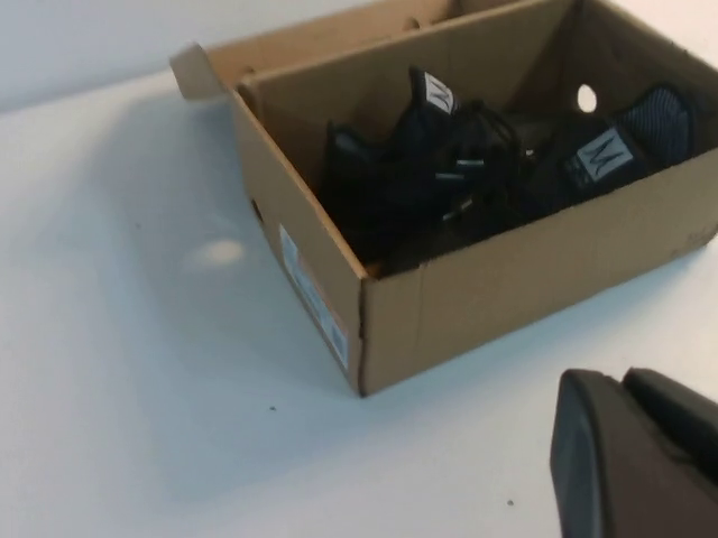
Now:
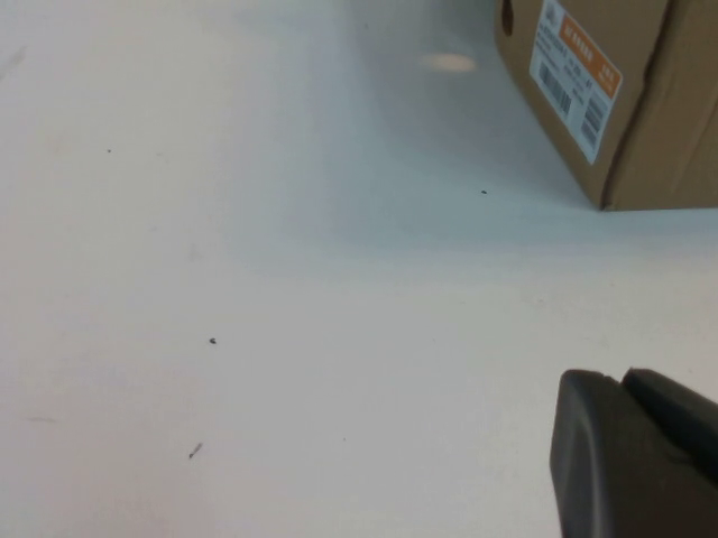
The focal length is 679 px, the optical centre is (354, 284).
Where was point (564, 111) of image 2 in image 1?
[318, 317]
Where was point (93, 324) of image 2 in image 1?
out of view
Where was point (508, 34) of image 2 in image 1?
[262, 223]
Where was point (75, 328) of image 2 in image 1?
out of view
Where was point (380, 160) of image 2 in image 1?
[185, 399]
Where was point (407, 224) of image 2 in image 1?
[220, 469]
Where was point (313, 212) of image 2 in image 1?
[141, 483]
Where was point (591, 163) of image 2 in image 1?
[345, 367]
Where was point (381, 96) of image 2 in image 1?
[171, 316]
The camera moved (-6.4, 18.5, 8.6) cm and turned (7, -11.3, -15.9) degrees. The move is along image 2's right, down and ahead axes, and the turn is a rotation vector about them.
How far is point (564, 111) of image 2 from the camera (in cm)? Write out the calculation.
Same point in image 1: (318, 317)
Lens distortion: small
Corrected for the turn = (318, 317) rotated by (-7, 11.3, 15.9) degrees = (432, 408)
Shift in y = 408 − 111 = 297 px
Pixels from centre = 408 − 284 = 124 px
Depth = (focal length × move down − pixels from centre × move ahead) / shift = (679 × 18.5 − 124 × 8.6) / 297 = (12561.5 − 1066.4) / 297 = 11495.1 / 297 = 38.7 cm
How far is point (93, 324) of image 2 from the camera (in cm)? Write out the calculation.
Same point in image 1: out of view, so can't triangulate
Depth ≈ 28.3 cm
